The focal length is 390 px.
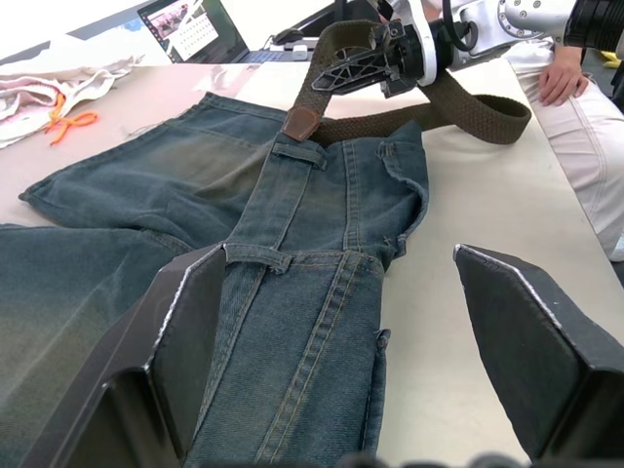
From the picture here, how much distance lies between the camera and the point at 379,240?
27.3cm

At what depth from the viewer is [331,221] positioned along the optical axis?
0.295m

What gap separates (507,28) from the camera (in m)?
0.295

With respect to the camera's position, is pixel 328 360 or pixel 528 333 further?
pixel 328 360

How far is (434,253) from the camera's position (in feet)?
0.934

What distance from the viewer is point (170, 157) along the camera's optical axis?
0.427 m

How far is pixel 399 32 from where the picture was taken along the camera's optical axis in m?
0.313

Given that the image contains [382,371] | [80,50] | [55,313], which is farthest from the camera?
[80,50]

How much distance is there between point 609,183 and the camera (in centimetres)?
73.4

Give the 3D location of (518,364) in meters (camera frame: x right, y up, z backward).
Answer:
(0.039, -0.025, -0.073)

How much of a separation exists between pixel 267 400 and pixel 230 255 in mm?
107

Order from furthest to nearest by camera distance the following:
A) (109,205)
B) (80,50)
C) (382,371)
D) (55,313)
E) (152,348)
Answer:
1. (80,50)
2. (109,205)
3. (55,313)
4. (382,371)
5. (152,348)

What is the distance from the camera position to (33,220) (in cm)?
37.1

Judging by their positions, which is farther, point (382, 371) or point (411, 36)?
point (411, 36)

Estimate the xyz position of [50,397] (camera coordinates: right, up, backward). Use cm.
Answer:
(-15.4, -9.5, -22.3)

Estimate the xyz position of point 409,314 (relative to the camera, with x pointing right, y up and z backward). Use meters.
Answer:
(0.062, -0.051, -0.244)

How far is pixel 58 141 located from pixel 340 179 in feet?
1.327

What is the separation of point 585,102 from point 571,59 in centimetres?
10.2

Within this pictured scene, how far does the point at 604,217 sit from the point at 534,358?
35.00 inches

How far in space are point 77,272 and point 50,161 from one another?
0.243m

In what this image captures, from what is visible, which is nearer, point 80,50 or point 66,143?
point 66,143

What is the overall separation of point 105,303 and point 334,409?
0.181 meters

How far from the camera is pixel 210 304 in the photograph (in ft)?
0.282
